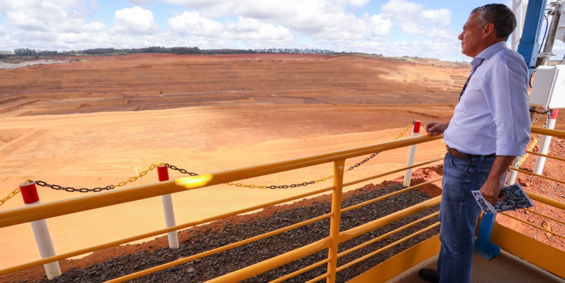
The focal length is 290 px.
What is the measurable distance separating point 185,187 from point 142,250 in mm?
2953

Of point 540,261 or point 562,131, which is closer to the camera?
point 562,131

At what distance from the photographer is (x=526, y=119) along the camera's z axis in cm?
151

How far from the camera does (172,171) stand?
8375mm

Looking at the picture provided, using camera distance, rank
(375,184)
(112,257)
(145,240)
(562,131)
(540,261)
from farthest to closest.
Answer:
(375,184), (145,240), (112,257), (540,261), (562,131)

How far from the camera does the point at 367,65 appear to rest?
3922cm

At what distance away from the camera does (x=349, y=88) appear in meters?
26.2

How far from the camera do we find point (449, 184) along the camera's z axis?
6.52 feet

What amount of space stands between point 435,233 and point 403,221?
0.42 meters

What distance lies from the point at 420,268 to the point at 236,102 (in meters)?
18.2

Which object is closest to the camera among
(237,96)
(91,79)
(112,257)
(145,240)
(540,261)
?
(540,261)

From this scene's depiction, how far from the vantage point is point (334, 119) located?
15.0 meters

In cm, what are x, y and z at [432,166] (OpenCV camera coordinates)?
(380, 63, 729)

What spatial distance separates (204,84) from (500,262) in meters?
25.9

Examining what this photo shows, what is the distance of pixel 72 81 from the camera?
25.5 meters

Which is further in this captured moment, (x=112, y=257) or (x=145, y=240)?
(x=145, y=240)

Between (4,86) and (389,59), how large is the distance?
50.1 meters

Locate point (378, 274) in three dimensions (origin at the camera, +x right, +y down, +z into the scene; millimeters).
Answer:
(788, 1087, 2359)

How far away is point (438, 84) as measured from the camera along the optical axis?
101 ft

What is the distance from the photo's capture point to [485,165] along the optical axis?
1.81m

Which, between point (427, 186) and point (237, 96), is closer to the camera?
point (427, 186)

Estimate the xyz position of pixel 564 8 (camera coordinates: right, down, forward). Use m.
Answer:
(3.94, -1.85, 4.02)

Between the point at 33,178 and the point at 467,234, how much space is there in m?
10.2
